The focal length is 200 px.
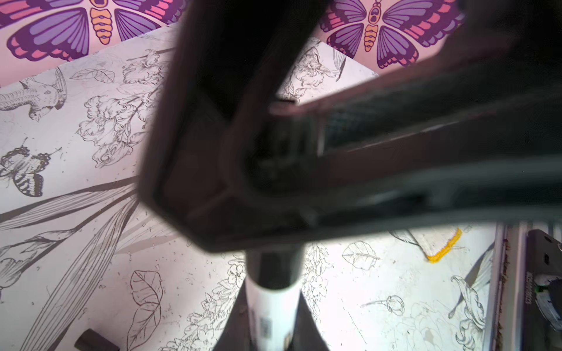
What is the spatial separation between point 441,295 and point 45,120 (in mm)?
580

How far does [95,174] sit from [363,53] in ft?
1.951

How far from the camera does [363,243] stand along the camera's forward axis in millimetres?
262

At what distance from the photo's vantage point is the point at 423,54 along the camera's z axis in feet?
1.395

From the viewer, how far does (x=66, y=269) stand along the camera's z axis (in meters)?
0.206

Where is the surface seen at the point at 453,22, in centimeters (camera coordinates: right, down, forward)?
(34.7, -26.2, 37.1)

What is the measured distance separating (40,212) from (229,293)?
0.236 m

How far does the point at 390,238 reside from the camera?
270 millimetres

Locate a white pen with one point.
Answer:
(270, 316)

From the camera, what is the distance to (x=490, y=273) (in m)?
0.265

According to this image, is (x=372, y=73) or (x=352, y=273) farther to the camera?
(x=372, y=73)

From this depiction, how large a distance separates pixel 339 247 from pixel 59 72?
0.518 meters

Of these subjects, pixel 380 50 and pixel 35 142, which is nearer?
pixel 35 142

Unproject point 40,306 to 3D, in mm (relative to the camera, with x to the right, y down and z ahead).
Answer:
(-221, 123, 189)

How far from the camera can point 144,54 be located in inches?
15.02

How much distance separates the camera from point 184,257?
0.742 ft

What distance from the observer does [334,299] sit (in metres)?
0.226

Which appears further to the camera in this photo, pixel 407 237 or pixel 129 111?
pixel 129 111
